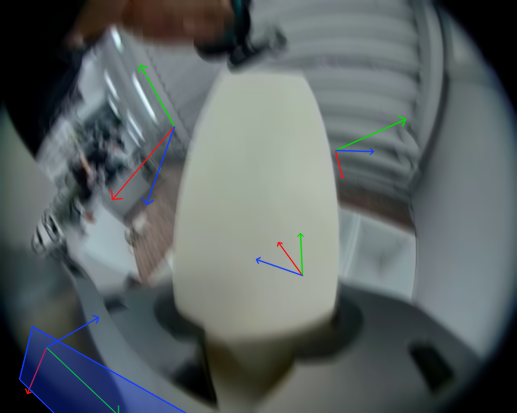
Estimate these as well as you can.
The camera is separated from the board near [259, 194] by 5.9 centimetres.
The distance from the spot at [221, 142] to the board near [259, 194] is 4.0 centimetres.
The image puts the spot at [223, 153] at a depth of 6.4 centimetres.
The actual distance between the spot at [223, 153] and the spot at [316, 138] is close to 5.5 centimetres.
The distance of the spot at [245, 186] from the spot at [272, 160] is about 2.0 centimetres.
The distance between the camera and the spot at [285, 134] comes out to 6.4 centimetres.
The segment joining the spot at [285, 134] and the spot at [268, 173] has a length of 2.8 centimetres.
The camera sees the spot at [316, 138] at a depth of 6.3 centimetres.
